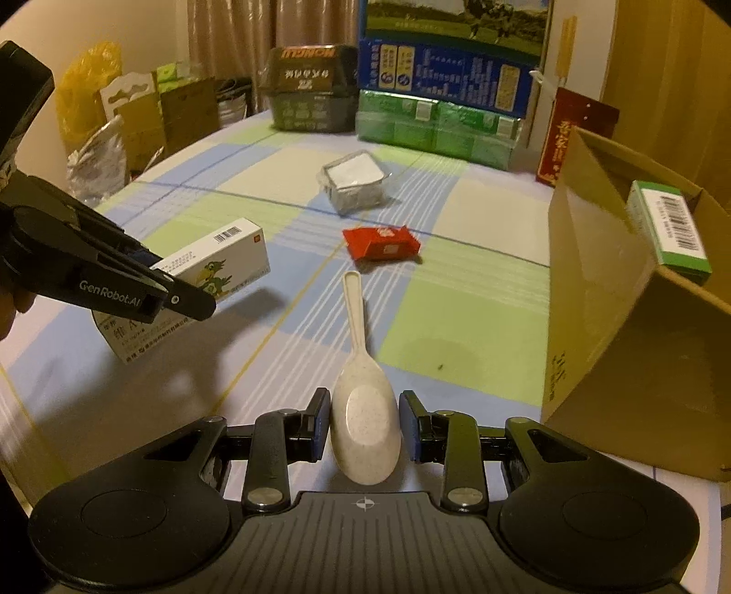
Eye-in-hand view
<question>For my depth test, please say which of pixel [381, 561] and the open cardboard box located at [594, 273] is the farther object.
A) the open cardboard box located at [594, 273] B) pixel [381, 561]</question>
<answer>A</answer>
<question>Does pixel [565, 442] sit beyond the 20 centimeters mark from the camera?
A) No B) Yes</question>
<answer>A</answer>
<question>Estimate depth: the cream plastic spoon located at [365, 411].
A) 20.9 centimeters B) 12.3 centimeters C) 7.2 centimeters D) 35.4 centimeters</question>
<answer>B</answer>
